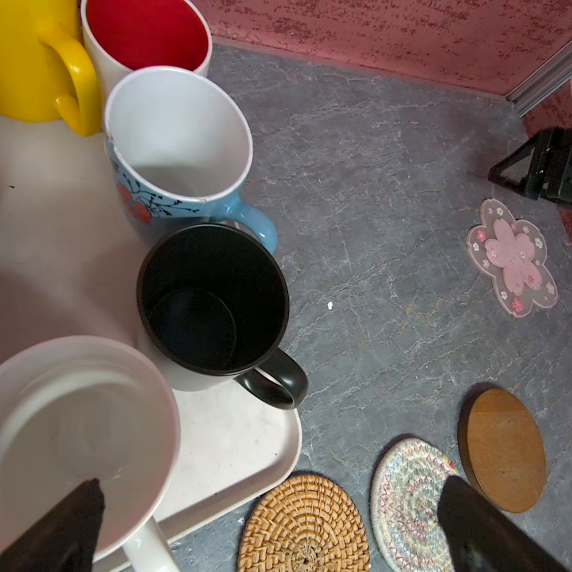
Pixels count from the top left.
To aim directly at the rattan coaster at pixel x=303, y=559, the end effector must shift, in its own camera frame, down.
Measured from the fingertips, the tray at pixel x=39, y=277 is 22.7 centimeters away.
The black mug at pixel x=211, y=288 lies ahead of the gripper tips, along the gripper axis, by 18.5 centimeters.
The whitish woven coaster at pixel x=414, y=468 is located 26.3 centimeters from the end effector's fingertips.
